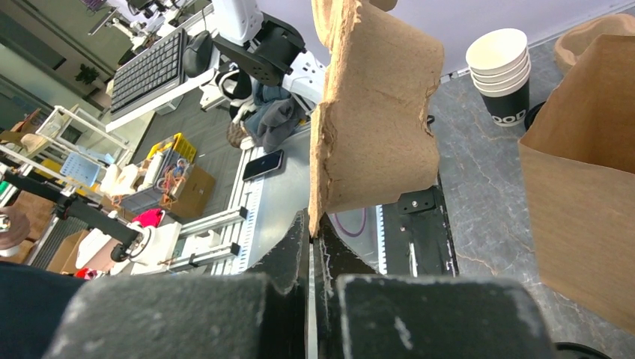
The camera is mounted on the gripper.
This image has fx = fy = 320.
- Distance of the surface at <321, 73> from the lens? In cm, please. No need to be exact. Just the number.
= 53
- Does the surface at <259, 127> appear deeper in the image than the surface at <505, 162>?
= Yes
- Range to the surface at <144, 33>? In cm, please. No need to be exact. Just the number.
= 336
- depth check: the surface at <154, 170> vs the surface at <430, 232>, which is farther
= surface at <154, 170>
